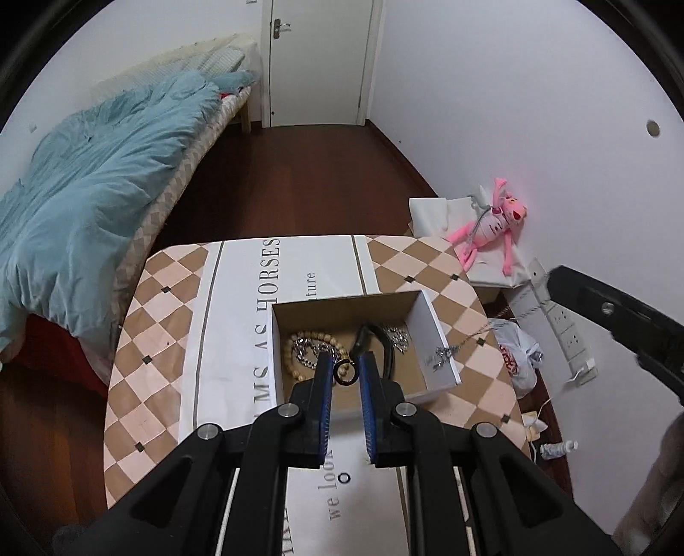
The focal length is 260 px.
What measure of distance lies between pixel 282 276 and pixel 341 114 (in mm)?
2232

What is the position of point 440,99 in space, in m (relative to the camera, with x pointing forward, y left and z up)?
(0.998, -0.491, 0.959)

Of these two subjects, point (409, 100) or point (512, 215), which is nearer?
point (512, 215)

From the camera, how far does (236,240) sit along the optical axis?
421 millimetres

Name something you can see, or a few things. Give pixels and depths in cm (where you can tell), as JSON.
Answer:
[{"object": "pendant", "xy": [440, 357], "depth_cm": 26.4}, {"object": "pink plush toy", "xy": [491, 231], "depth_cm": 77.8}, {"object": "white lettered runner", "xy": [240, 324], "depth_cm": 32.8}, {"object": "dark strap", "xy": [388, 358], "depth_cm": 30.9}, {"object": "power strip", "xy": [564, 329], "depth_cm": 59.2}, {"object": "blue duvet", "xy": [98, 180]}]

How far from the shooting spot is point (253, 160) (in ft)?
4.972

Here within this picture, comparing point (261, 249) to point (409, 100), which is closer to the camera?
point (261, 249)

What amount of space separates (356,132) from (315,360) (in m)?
2.212

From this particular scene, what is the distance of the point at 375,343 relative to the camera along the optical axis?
0.329 m

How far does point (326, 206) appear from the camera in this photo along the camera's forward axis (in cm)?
124.1

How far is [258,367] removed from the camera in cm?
29.6

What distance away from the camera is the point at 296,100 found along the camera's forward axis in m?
1.789

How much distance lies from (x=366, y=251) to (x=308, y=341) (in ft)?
0.618

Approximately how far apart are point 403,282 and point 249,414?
286 mm

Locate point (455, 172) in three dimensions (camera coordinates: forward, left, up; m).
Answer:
(1.069, -0.528, 0.555)

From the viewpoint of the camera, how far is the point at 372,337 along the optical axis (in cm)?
33.3

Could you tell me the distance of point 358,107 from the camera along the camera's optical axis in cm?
194.2
